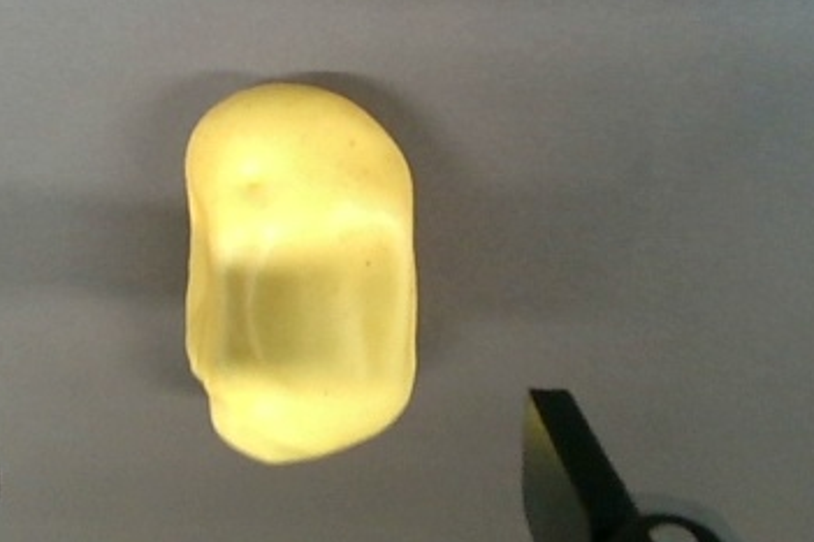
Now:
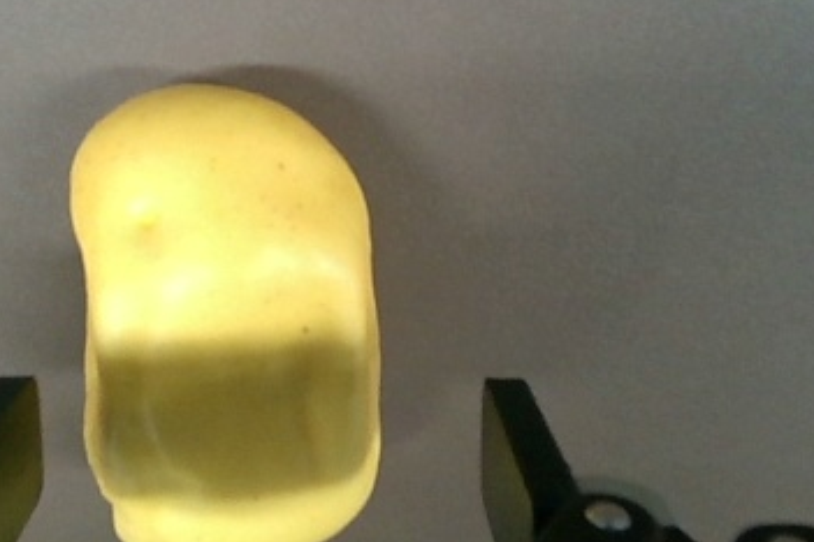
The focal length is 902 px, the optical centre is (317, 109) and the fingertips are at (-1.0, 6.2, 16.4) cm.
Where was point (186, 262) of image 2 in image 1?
[283, 210]
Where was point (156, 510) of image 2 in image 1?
[248, 402]
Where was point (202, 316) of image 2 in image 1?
[293, 250]
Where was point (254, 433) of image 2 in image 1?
[325, 344]
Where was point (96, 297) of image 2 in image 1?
[209, 237]
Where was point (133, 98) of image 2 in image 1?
[234, 94]
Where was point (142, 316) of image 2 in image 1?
[249, 248]
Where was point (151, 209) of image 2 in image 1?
[259, 172]
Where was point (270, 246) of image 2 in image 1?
[345, 200]
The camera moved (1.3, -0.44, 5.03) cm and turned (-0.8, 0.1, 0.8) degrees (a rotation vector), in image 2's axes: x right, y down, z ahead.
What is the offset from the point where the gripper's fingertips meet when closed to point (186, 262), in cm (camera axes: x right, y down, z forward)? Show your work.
Same point in image 1: (283, 210)
Lens distortion: small
Without the rotation = (283, 210) rotated by (0.8, -0.1, -0.8) degrees = (283, 198)
Shift in x = 283 - 186 = 97 px
Pixels from centre = 283 - 317 = -34 px
Depth = (focal length * move right - pixels from centre * move ahead) / shift = (902 * 1.3 - (-34) * 5.03) / 97 = (1172.6 - (-171.02)) / 97 = 1343.62 / 97 = 13.9 cm
Right of the camera = (x - centre x) * depth / focal length = (186 - 317) * 13.9 / 902 = -2.0 cm
Down from the camera = (y - centre y) * depth / focal length = (262 - 109) * 13.9 / 902 = 2.4 cm
Offset = (right, down, depth) - fingertips = (-2.0, 2.4, 13.9) - (-1.0, 6.2, 16.4) = (-1.0, -3.8, -2.5) cm
Between the fingers? no
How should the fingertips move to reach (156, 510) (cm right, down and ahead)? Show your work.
Same point in image 1: (248, 402)
Lens distortion: small
Without the rotation = (248, 402) rotated by (0.8, -0.1, -0.8) degrees = (251, 389)
Shift in y = 389 - 510 = -121 px
Pixels from centre = 389 - 109 = 280 px
Depth = (focal length * move down - pixels from centre * move ahead) / shift = (902 * (-0.44) - 280 * 5.03) / (-121) = (-396.88 - 1408.4) / (-121) = -1805.28 / (-121) = 14.9 cm
Right of the camera = (x - centre x) * depth / focal length = (156 - 317) * 14.9 / 902 = -2.7 cm
Down from the camera = (y - centre y) * depth / focal length = (510 - 109) * 14.9 / 902 = 6.6 cm
Offset = (right, down, depth) - fingertips = (-2.7, 6.6, 14.9) - (-1.0, 6.2, 16.4) = (-1.7, 0.4, -1.5) cm
Between the fingers? yes
